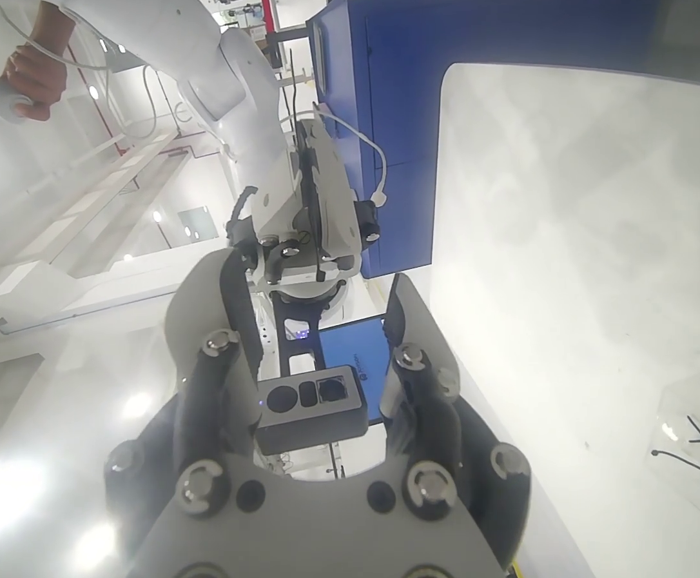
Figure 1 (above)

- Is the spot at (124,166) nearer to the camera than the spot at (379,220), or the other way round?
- The spot at (379,220).
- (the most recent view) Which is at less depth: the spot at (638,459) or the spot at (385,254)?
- The spot at (638,459).
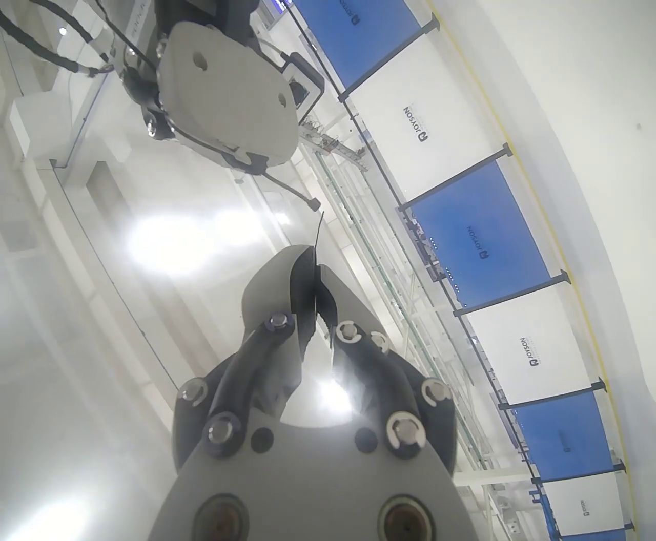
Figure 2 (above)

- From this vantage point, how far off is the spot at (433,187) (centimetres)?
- 268cm.
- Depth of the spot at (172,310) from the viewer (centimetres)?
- 494cm.
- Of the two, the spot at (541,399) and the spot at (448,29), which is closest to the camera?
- The spot at (448,29).
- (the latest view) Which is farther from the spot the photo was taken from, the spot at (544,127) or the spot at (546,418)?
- The spot at (546,418).
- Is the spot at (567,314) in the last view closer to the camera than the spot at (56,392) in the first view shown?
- Yes.
